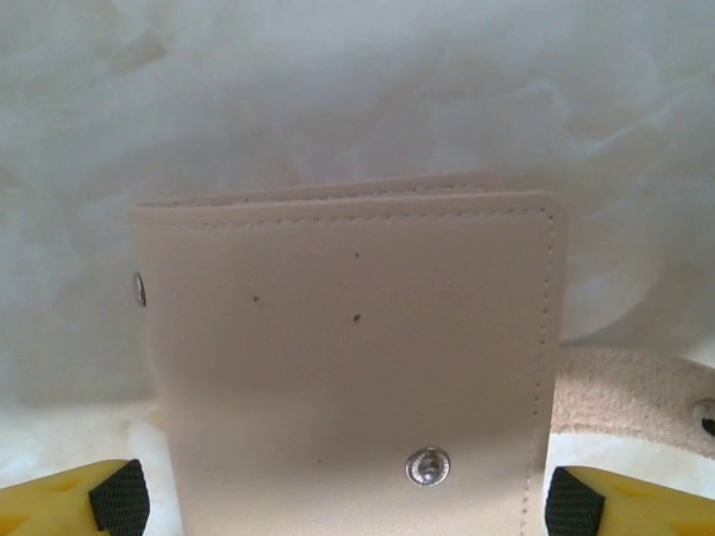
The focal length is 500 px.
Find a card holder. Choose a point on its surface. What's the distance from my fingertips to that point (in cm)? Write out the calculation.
Where the fingertips would meet: at (347, 488), depth ≈ 9.4 cm
Card holder: at (352, 342), depth ≈ 8.6 cm
Ahead = object depth − fingertip depth = 8.6 − 9.4 = -0.8 cm
Right of the fingertips ≈ 0.1 cm
Down from the fingertips ≈ -2.8 cm
Straight-line distance = √(ahead² + right² + down²) = √((-0.8)² + 0.1² + (-2.8)²) = 2.9 cm
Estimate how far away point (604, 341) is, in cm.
11.5
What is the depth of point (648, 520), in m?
0.068
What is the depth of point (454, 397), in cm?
9.0
